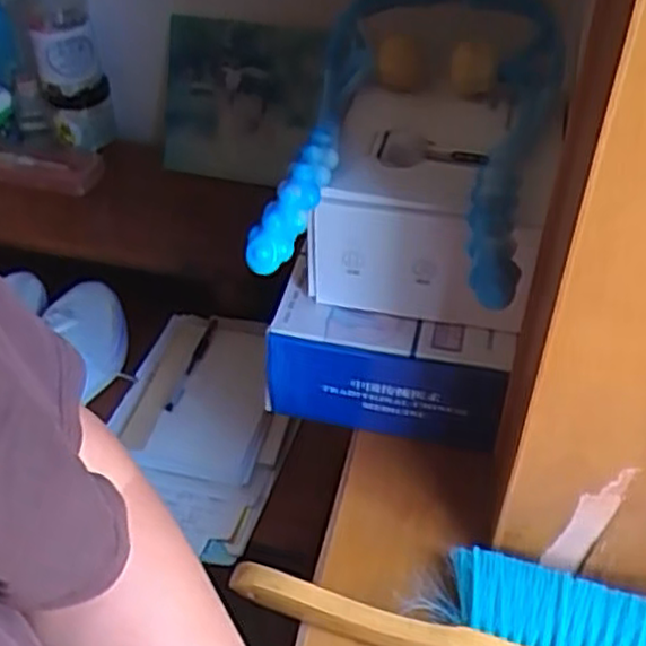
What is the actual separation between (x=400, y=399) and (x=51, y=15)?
0.743 metres

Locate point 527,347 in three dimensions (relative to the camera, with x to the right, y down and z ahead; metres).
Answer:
(0.135, 0.016, 0.546)

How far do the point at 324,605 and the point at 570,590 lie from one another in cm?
15.8

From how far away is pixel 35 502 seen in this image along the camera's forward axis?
0.270 metres

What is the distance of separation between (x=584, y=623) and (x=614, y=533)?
0.059m

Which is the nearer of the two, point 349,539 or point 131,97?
point 349,539

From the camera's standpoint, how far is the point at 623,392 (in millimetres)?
448

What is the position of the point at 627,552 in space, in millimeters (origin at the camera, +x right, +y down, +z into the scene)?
(196, 148, 536)

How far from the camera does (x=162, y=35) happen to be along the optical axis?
1075 mm

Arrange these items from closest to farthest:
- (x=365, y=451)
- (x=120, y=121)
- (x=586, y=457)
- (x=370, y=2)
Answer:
(x=586, y=457) → (x=365, y=451) → (x=370, y=2) → (x=120, y=121)

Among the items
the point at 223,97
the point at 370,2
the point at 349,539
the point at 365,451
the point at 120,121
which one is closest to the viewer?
the point at 349,539

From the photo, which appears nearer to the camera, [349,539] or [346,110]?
[349,539]

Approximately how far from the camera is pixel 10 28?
1128 mm

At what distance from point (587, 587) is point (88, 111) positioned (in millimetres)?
913

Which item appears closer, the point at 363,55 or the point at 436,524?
the point at 436,524

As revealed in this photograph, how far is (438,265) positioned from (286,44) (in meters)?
0.520

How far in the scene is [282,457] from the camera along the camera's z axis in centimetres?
89.3

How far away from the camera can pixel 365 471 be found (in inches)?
25.64

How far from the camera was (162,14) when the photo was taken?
1.045 meters

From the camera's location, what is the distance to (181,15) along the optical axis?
1.067 meters

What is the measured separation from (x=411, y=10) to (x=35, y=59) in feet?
2.064

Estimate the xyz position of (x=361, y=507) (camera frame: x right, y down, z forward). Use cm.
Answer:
(3.0, 14.1, 63.2)

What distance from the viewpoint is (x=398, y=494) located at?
25.20 inches
